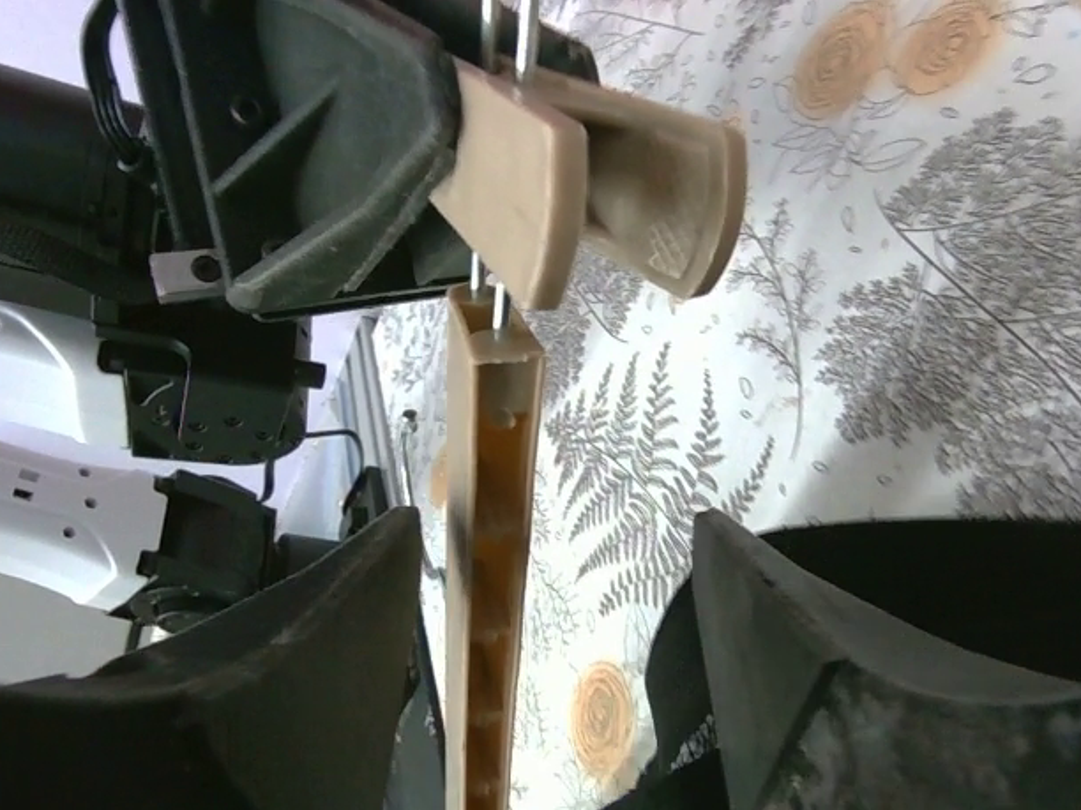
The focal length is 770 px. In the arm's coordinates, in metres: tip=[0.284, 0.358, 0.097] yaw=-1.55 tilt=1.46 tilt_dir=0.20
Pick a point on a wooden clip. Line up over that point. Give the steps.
Wooden clip: at (493, 355)
Where the gripper would land: (555, 519)
Error right in the picture ≈ 0.031 m (measured parallel to the ground, though from here the point appears left of the landing spot)
Error up in the picture ≈ 0.011 m
Picture right, in the arm's axes = (cos(yaw), sin(yaw)) = (cos(-1.55), sin(-1.55)) = (0.021, -1.000)
Picture up, in the arm's axes = (-sin(yaw), cos(yaw)) = (1.000, 0.021)
Move = error right × picture right + error up × picture up = 0.031 × (0.021, -1.000) + 0.011 × (1.000, 0.021) = (0.012, -0.031) m
Goal = tip + move = (0.284, 0.358) + (0.012, -0.031) = (0.296, 0.327) m
Distance to move = √(0.012² + (-0.031)²) = 0.033 m
Lined up before moving (within 0.02 m)? 0.033 ≥ 0.02, so no
